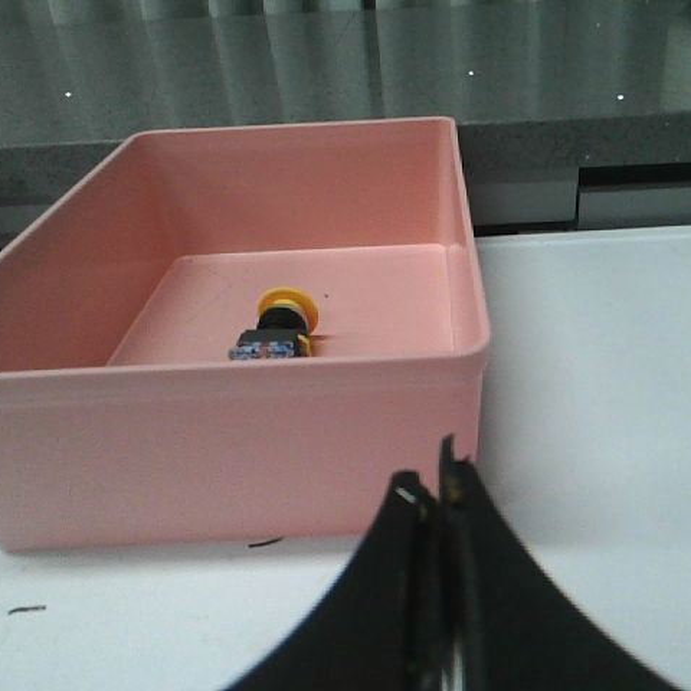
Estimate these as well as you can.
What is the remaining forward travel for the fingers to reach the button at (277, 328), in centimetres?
about 28.9 centimetres
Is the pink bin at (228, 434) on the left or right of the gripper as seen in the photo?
left
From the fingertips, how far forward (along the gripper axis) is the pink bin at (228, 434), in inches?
about 6.0 inches
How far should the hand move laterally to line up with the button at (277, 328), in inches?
left 3.6 inches
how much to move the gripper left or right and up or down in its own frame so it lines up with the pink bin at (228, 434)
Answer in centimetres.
left 8.2 centimetres; down 6.8 centimetres
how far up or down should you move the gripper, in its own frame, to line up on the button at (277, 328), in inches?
down 2.9 inches
